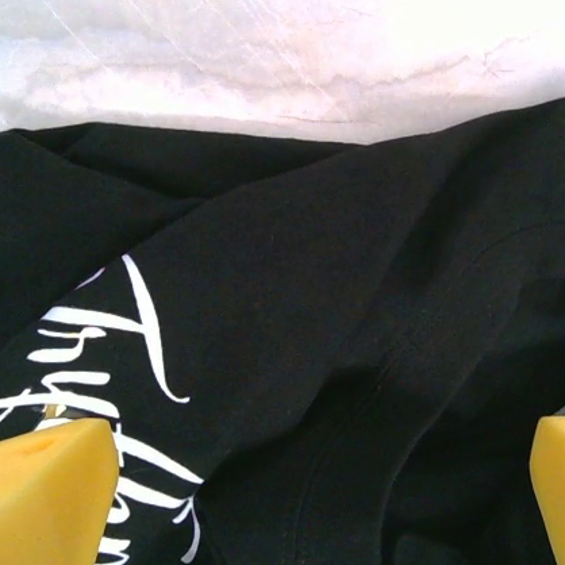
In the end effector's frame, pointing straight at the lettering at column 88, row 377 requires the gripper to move down.
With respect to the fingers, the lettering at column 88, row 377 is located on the left.
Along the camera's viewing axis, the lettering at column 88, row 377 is 15.6 centimetres out.
